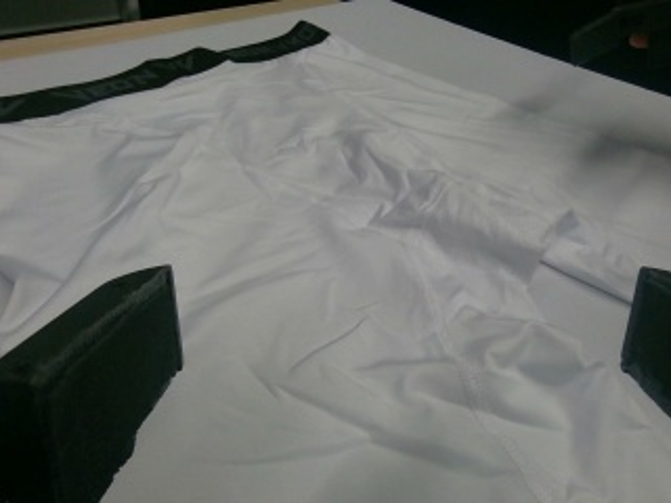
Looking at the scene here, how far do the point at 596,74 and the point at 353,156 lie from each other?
380 millimetres

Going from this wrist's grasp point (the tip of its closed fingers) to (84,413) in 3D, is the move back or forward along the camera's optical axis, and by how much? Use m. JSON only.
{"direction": "back", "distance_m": 0.051}

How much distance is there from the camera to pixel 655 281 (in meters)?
0.08

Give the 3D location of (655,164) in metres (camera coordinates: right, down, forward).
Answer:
(0.260, -0.071, 0.353)

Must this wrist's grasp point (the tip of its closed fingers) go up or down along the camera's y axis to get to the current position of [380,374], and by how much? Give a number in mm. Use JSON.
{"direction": "down", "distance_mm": 41}

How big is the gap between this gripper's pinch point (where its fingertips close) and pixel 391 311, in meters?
0.09

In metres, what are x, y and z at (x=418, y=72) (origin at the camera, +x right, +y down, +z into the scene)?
(0.080, -0.172, 0.432)

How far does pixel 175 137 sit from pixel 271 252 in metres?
0.12

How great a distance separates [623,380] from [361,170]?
0.18 metres

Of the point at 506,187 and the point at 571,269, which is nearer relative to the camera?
the point at 571,269

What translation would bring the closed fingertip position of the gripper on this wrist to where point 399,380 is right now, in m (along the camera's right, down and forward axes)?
(0.009, 0.043, 0.065)

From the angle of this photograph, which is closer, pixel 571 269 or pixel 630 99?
pixel 571 269

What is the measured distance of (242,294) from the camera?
203 millimetres

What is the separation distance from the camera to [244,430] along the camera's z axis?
158 millimetres

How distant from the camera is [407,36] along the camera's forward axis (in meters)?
0.51

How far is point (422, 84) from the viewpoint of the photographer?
41.0 cm

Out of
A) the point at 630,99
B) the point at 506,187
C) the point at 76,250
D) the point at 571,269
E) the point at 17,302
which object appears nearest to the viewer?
the point at 17,302

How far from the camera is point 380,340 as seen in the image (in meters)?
0.19

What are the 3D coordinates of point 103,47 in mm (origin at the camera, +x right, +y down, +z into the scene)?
(-192, -170, 388)

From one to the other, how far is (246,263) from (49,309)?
0.261ft

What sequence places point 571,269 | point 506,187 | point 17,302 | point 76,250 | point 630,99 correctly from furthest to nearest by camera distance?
1. point 630,99
2. point 506,187
3. point 571,269
4. point 76,250
5. point 17,302

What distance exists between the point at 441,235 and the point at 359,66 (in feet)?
0.82

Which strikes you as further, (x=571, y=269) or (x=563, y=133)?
(x=563, y=133)

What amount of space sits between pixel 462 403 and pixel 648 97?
0.47 meters

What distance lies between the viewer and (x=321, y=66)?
1.357 ft

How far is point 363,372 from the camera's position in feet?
0.59

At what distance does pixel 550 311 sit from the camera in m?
0.22
